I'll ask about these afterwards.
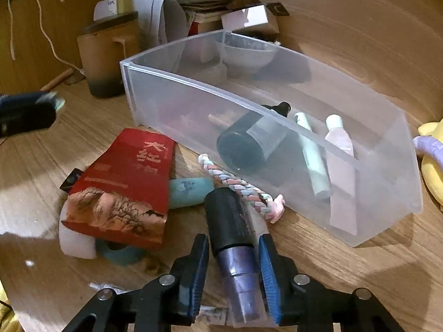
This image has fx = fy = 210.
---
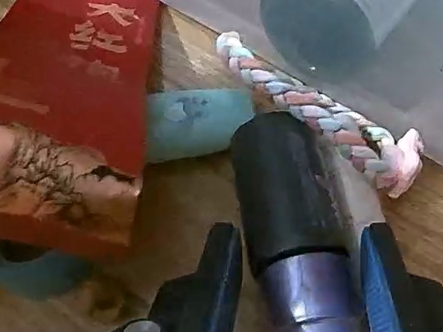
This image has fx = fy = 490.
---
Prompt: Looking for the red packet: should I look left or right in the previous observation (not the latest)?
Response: left

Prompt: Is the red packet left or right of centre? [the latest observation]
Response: left

